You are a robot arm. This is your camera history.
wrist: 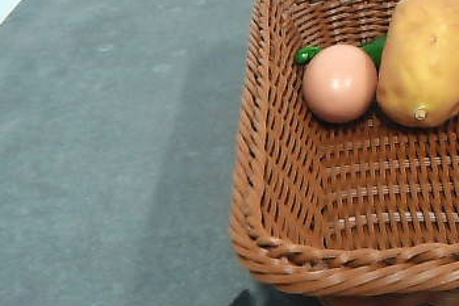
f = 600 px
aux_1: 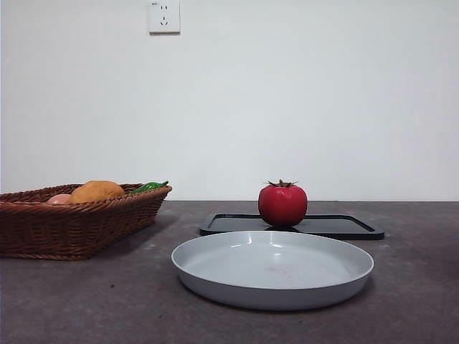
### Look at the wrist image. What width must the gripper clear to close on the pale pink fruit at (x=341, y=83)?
1.7 inches

